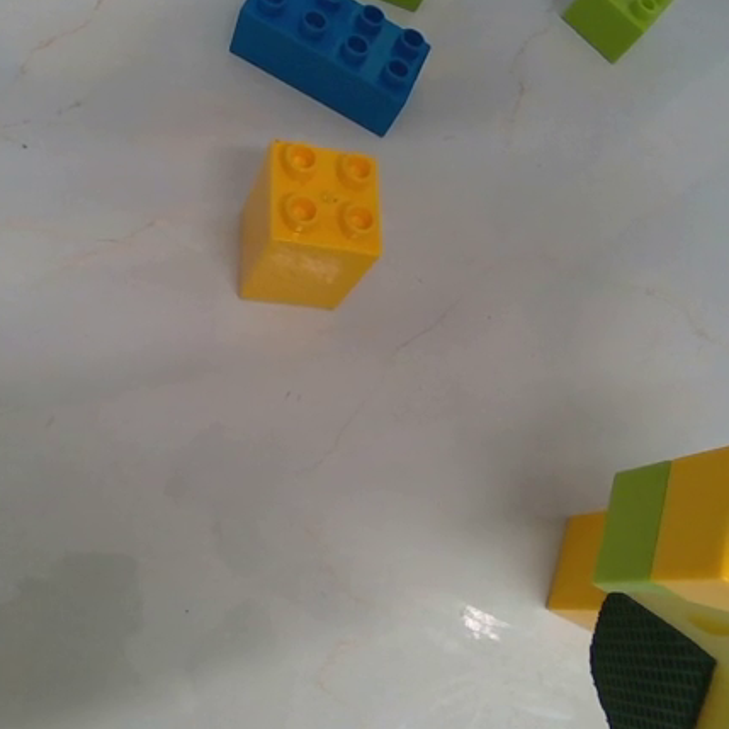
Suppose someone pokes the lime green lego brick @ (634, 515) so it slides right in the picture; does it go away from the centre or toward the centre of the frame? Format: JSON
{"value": "away from the centre"}
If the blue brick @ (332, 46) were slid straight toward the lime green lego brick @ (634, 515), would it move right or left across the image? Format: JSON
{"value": "right"}
